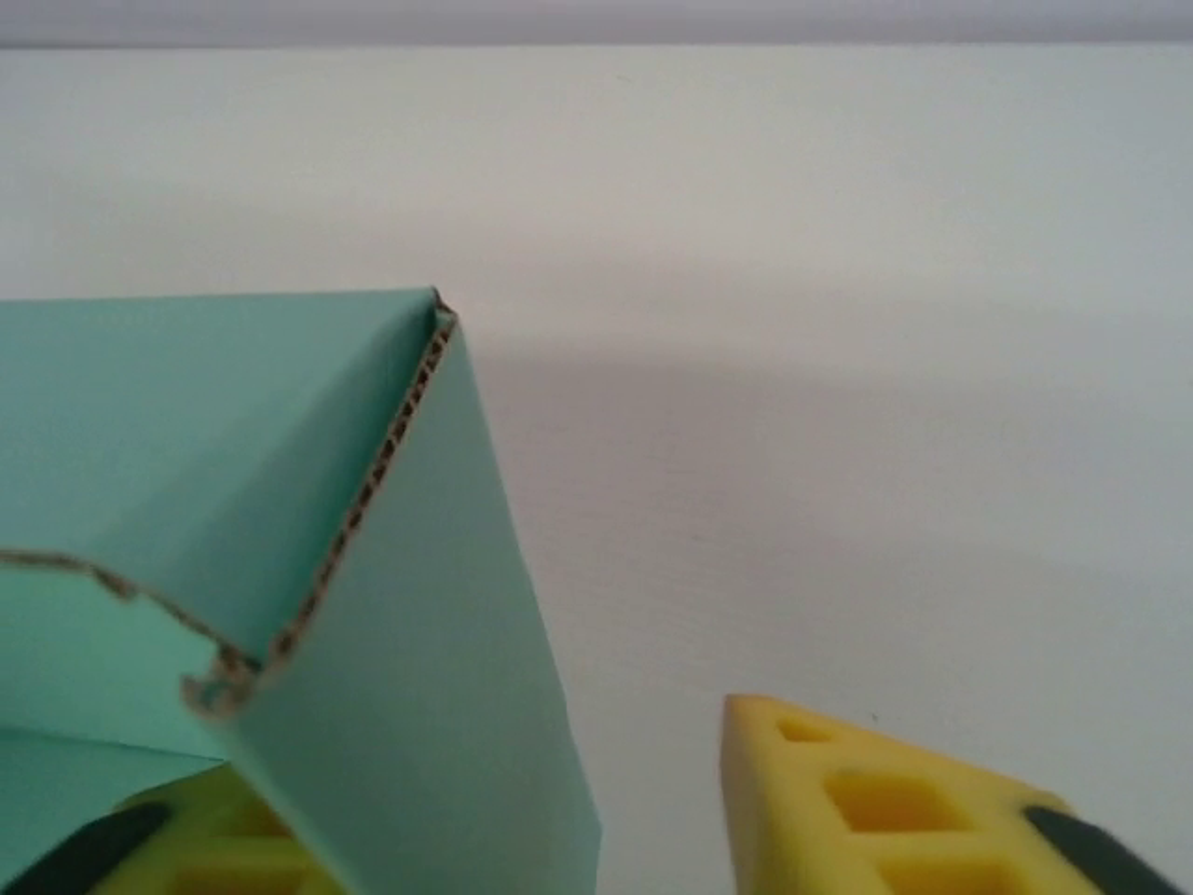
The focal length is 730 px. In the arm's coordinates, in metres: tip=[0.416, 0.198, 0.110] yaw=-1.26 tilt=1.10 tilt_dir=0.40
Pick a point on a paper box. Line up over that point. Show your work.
Paper box: at (263, 569)
Spot straight below the gripper: (681, 838)
Offset right in the image ≈ -0.019 m
Offset up in the image ≈ -0.001 m
Image right, in the arm's axes = (cos(yaw), sin(yaw)) = (cos(-1.26), sin(-1.26)) = (0.306, -0.952)
Image up, in the arm's axes = (-sin(yaw), cos(yaw)) = (0.952, 0.306)
Move = offset right × image right + offset up × image up = -0.019 × (0.306, -0.952) + (-0.001) × (0.952, 0.306) = (-0.007, 0.018) m
Target = tip + move = (0.416, 0.198) + (-0.007, 0.018) = (0.409, 0.216) m
Distance to move = √((-0.007)² + 0.018²) = 0.019 m
Lined up already (within 0.02 m)? 0.019 < 0.02, so yes
